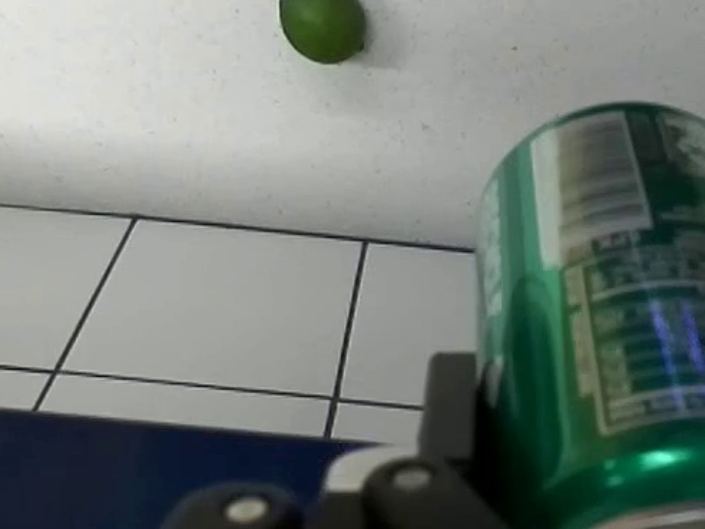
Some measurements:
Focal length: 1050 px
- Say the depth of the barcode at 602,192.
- 6.4 inches
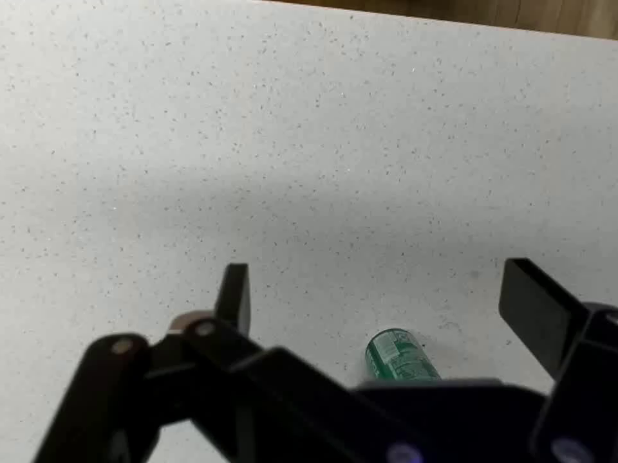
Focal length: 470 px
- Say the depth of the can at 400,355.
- 17.6 inches
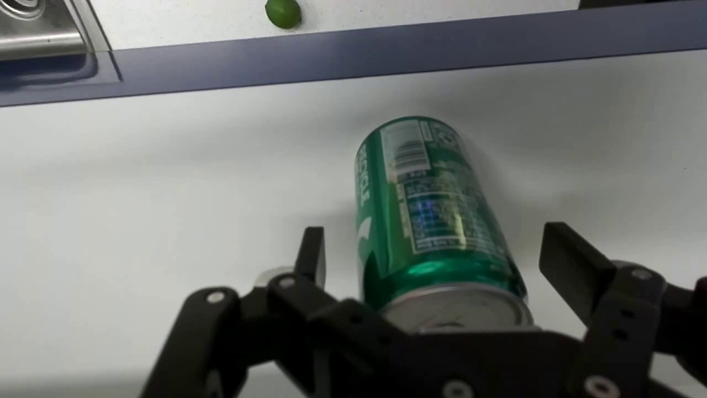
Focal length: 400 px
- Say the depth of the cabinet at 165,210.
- 8.7 inches
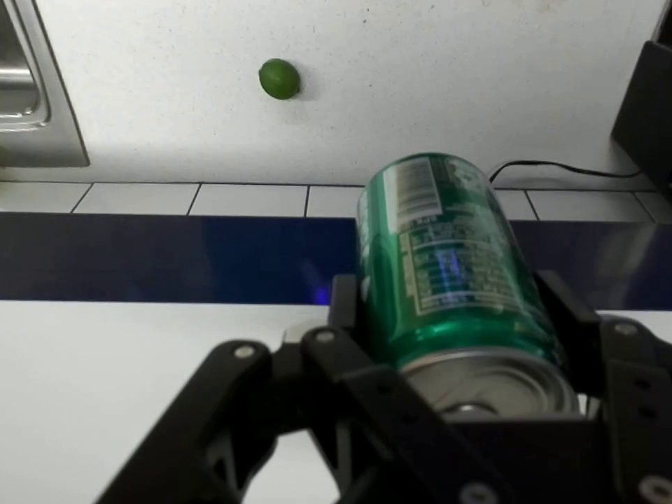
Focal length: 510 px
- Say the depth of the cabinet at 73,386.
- 11.0 inches
